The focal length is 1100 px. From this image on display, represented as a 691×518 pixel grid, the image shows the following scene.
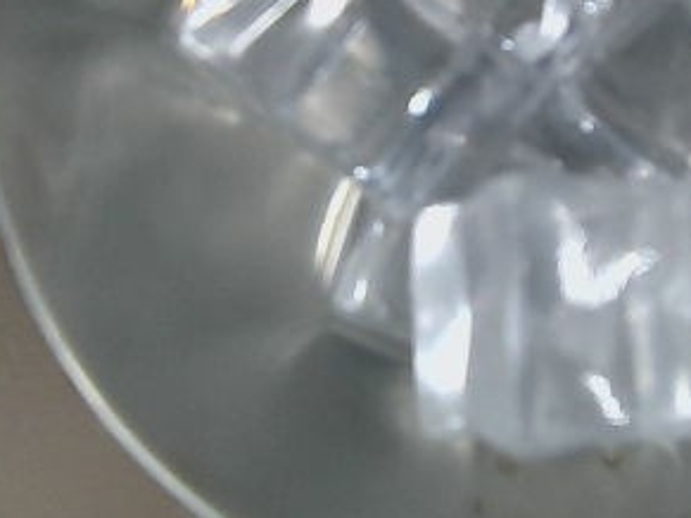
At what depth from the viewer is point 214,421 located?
0.570ft

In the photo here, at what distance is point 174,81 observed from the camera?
0.20 metres

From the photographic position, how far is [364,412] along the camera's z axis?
17.6 centimetres

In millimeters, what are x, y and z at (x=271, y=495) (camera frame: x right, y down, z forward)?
(-10, 34, 165)

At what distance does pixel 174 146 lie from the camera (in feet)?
0.64

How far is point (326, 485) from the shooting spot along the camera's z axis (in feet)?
0.55

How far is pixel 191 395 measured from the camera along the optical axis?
0.18 m

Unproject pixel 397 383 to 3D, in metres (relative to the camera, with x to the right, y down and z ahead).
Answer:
(0.009, 0.020, 0.179)

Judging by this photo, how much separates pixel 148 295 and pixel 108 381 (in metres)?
0.02

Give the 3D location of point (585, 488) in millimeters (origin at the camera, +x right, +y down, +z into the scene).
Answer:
(36, 35, 166)

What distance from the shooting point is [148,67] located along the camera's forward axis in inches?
7.74

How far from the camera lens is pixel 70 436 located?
14.94 inches

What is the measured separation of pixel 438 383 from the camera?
0.18 meters
